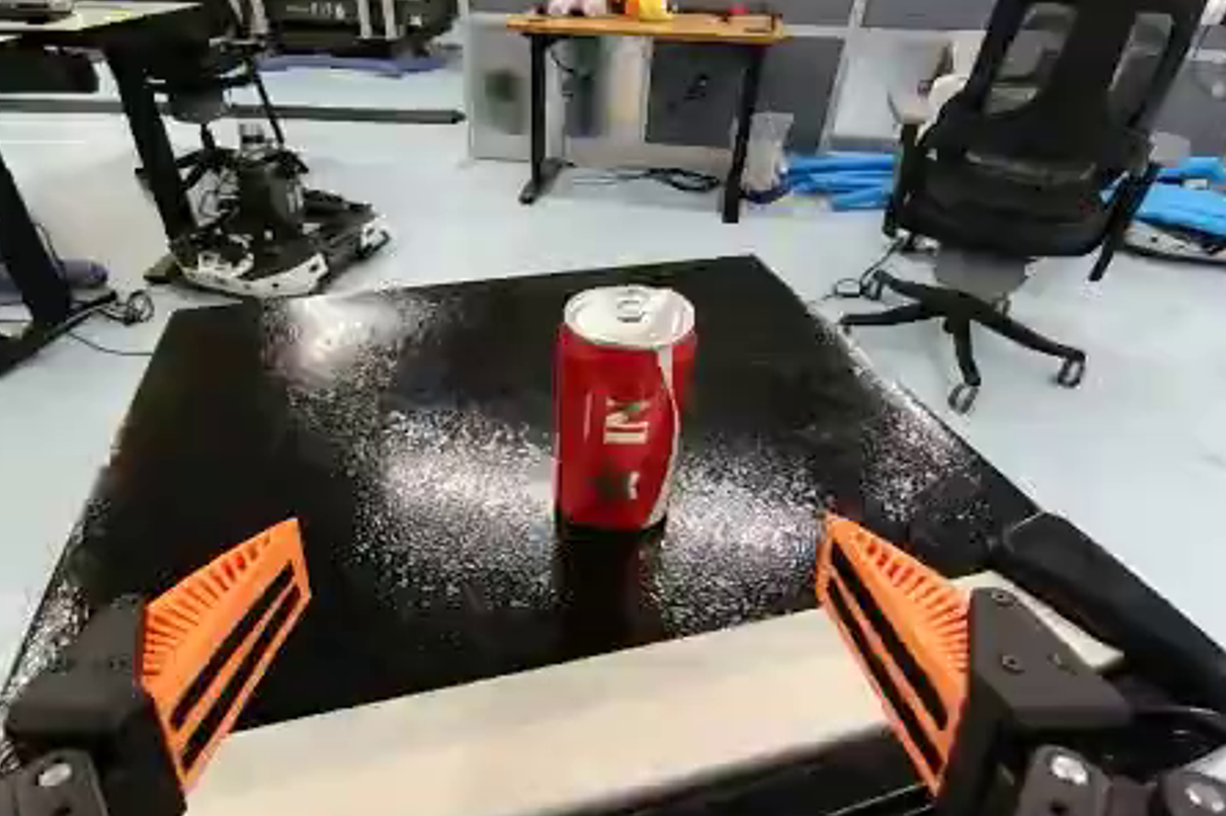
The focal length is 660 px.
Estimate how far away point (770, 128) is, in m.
2.809
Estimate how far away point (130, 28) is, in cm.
174.0
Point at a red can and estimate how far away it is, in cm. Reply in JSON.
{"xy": [624, 365], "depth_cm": 25.8}
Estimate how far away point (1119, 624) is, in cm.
26.5
